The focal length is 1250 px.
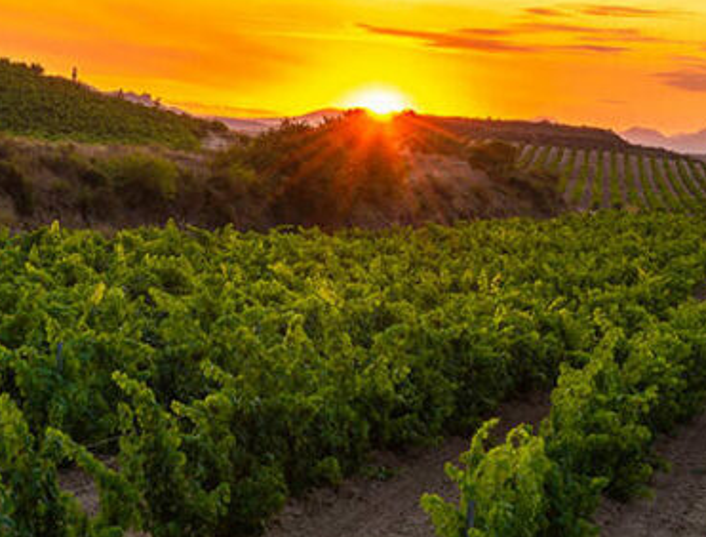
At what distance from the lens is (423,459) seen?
16688 mm

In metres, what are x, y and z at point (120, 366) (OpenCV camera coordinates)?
(-2.77, 1.17, 14.68)

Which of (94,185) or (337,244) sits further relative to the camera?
(94,185)

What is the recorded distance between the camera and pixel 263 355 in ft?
44.5

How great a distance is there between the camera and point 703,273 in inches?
1711

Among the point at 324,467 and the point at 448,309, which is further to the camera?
the point at 448,309

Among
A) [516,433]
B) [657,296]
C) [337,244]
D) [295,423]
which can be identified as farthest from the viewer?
[337,244]

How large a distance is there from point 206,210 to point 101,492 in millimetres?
43727

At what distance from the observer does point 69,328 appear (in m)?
15.5

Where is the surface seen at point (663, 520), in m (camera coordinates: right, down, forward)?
(3.63, 2.97, 14.73)

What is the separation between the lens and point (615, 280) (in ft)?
115

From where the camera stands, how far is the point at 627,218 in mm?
74500

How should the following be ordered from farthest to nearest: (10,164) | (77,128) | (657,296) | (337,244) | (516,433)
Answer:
(77,128)
(10,164)
(337,244)
(657,296)
(516,433)

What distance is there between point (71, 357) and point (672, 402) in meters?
9.25

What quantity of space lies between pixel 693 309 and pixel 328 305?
9.40 m

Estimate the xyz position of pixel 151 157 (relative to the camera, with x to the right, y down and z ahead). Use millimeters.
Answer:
(-8437, -4616, 52029)

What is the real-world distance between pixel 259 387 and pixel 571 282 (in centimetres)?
1868

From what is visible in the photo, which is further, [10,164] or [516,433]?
[10,164]

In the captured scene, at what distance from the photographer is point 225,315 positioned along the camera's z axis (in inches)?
675

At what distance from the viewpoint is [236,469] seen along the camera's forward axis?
12786 millimetres

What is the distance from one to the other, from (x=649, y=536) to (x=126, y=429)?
6106 millimetres

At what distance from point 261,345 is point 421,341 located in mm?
3935

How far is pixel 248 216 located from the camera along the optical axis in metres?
55.9
